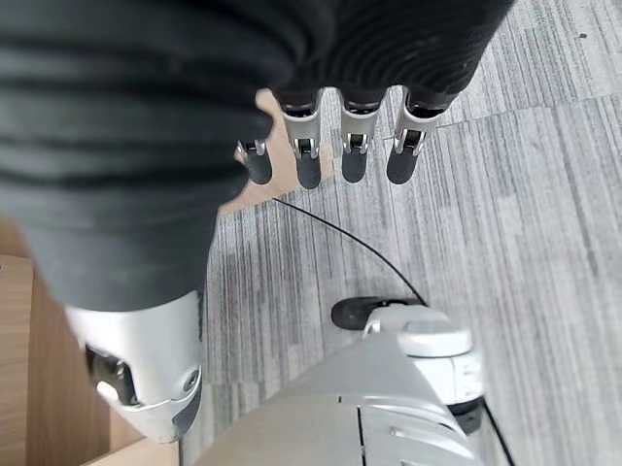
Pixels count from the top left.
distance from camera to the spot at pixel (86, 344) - 10.5 cm
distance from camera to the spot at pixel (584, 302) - 53.7 cm
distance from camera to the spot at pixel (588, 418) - 50.6 cm
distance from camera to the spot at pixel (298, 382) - 22.1 cm
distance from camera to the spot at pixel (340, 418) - 17.4 cm
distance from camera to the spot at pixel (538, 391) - 53.1 cm
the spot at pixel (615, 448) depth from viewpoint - 48.9 cm
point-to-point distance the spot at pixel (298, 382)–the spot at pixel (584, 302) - 59.2 cm
